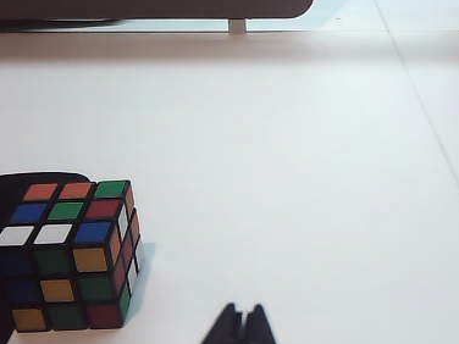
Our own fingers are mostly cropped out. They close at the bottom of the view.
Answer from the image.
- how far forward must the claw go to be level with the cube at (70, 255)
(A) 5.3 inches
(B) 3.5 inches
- (A) 5.3 inches
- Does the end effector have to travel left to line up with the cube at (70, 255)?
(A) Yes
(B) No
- (A) Yes
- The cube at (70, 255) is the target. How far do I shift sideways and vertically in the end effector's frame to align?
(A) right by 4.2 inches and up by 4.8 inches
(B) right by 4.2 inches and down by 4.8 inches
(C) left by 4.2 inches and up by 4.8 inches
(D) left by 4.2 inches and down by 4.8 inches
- (D) left by 4.2 inches and down by 4.8 inches
